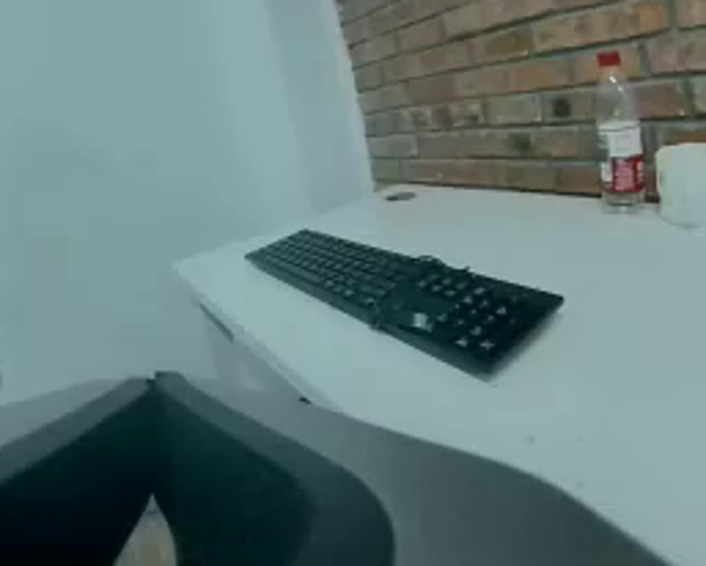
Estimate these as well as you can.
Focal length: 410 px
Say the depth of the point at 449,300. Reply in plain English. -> The camera is 0.457 meters from the point at 449,300.
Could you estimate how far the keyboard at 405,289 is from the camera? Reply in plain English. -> I'd say 0.492 meters.
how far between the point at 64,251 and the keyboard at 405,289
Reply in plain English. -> Straight line: 0.777 meters.
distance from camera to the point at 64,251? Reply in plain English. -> Somewhere near 0.810 meters.
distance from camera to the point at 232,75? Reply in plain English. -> The point at 232,75 sits about 0.942 meters away.
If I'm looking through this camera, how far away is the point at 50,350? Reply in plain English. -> 0.856 meters, roughly.
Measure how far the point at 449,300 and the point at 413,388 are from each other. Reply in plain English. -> About 0.114 meters apart.
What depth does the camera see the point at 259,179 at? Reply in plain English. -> Depth: 1.057 meters.
